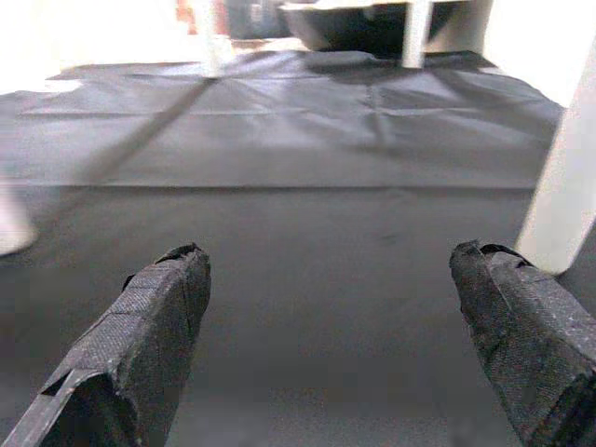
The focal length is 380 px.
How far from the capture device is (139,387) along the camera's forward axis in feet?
0.210

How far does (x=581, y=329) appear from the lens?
65 millimetres

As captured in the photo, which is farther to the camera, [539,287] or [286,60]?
[286,60]

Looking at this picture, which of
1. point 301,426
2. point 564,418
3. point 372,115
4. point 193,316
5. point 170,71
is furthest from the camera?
point 170,71

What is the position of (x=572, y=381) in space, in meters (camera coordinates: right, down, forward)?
(0.045, 0.027, 0.061)

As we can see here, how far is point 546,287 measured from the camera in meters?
0.075

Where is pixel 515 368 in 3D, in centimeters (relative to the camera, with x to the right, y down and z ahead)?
(4.3, 3.0, 7.5)

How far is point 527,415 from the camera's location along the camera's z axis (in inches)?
2.79

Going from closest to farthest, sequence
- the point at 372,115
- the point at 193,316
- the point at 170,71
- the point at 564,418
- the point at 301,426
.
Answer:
1. the point at 564,418
2. the point at 193,316
3. the point at 301,426
4. the point at 372,115
5. the point at 170,71

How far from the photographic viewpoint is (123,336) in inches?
2.50

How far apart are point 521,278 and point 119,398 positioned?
0.080 metres

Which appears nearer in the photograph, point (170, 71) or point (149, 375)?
point (149, 375)

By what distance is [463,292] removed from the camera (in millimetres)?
95

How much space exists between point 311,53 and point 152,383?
0.990 metres

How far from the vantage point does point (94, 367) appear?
0.059 metres

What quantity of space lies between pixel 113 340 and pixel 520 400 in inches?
3.02

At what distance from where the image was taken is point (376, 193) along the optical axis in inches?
15.71

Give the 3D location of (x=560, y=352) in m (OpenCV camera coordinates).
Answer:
(0.044, 0.023, 0.064)

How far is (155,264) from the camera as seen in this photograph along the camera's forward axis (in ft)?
0.288

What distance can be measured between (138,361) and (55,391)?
0.040 ft

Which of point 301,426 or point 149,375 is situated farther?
point 301,426

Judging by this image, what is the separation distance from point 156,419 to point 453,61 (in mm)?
961
